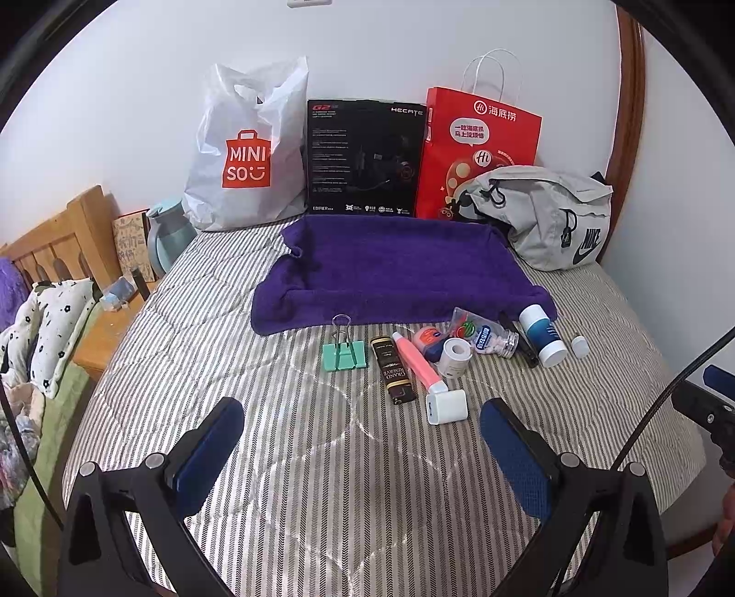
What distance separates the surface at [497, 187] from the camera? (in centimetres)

39.6 cm

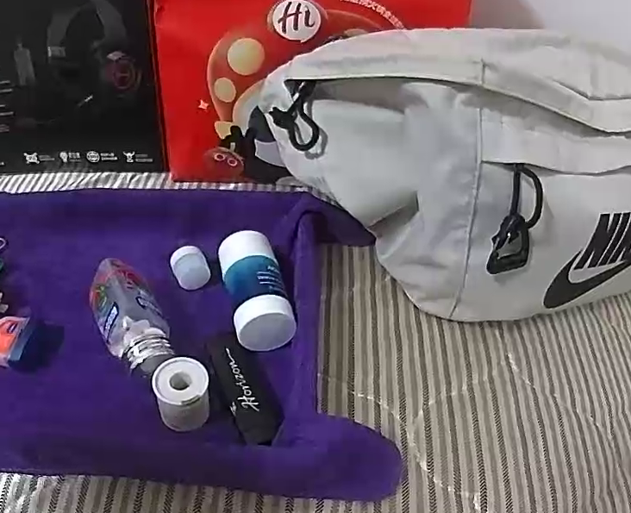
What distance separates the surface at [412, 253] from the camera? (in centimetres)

34.0 cm

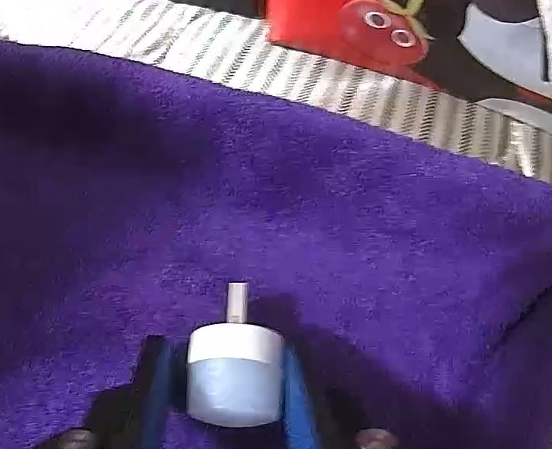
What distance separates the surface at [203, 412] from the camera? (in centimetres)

10.7 cm

